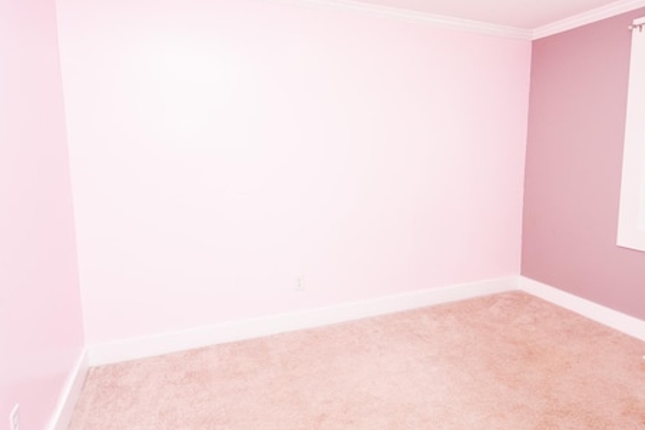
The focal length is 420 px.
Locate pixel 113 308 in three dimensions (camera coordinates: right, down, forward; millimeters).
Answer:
(-1280, 579, 2758)

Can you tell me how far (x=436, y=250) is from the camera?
3.51m

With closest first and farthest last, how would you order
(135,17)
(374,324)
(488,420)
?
(488,420) < (135,17) < (374,324)

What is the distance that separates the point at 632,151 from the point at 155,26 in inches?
130

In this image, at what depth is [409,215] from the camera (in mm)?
3374

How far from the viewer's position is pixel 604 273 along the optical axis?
3005 millimetres

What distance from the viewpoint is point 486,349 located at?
2.73m

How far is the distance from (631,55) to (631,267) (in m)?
1.51

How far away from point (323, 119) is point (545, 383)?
2213mm

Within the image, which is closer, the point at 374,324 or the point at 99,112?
the point at 99,112

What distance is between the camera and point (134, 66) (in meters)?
2.58

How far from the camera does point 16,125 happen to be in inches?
71.5

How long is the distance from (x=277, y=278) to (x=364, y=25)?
1.97 m

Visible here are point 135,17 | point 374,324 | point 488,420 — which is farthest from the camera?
point 374,324

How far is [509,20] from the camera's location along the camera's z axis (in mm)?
3199

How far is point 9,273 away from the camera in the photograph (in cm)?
166

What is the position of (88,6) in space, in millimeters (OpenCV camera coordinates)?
(-1313, -1189, 2471)

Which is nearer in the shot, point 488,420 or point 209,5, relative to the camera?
point 488,420

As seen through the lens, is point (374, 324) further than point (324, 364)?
Yes

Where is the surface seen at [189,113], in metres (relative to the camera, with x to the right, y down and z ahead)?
(-0.83, -0.65, 2.72)

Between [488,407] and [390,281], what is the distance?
4.59 feet

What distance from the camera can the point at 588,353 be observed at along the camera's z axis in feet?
8.51
